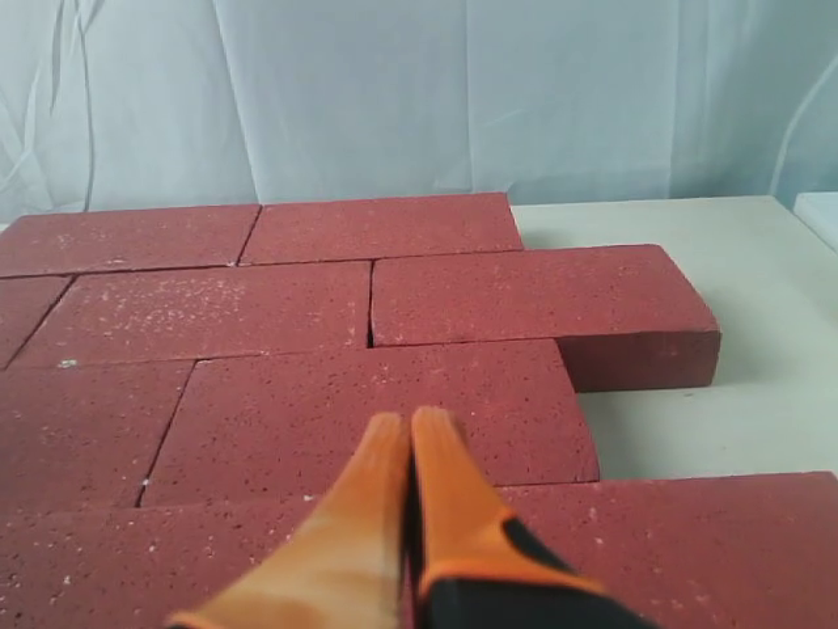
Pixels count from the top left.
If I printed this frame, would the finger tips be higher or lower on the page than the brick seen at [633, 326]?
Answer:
In the frame, the finger tips appear lower than the brick seen at [633, 326].
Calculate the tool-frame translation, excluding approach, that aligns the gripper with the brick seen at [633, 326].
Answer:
Aligning the claw with the brick seen at [633, 326] in the gripper frame takes 149 millimetres right and 106 millimetres down.
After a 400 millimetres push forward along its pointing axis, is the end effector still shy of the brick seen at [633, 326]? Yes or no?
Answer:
No
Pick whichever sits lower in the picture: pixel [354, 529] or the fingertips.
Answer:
Pixel [354, 529] is lower in the picture.
